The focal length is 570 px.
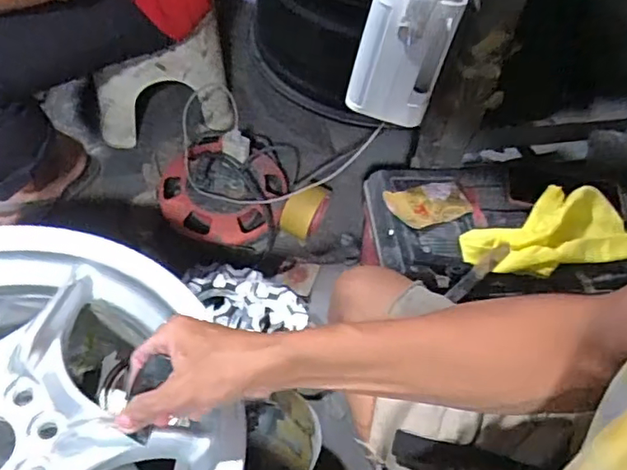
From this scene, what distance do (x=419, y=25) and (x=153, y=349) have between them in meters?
0.422

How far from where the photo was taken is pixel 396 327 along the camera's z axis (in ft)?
1.405

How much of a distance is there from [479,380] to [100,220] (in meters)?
0.686

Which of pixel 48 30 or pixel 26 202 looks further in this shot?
pixel 26 202

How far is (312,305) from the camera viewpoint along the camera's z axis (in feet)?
2.886

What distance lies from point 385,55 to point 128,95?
507 mm

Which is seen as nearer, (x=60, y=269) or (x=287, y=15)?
(x=60, y=269)

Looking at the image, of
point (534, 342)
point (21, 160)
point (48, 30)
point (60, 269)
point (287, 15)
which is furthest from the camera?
point (287, 15)

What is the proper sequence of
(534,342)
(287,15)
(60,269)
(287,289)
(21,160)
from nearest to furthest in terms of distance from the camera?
(534,342) < (60,269) < (21,160) < (287,289) < (287,15)

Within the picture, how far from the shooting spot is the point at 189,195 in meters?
0.864

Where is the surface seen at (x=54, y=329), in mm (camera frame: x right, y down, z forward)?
(-243, 88, 528)

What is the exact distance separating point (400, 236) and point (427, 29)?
0.847 ft

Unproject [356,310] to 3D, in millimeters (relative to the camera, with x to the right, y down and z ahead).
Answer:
(48, 87, 662)

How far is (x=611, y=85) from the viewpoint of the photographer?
1.202m

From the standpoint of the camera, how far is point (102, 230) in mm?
889

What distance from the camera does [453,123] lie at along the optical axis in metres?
0.794

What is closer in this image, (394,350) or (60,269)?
(394,350)

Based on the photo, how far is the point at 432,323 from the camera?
16.76 inches

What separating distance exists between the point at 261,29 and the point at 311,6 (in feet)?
0.405

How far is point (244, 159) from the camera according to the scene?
85.4 cm

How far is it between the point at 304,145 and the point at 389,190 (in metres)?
0.328

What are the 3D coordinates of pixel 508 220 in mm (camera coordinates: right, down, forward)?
(269, -22, 790)

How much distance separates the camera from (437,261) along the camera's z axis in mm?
723
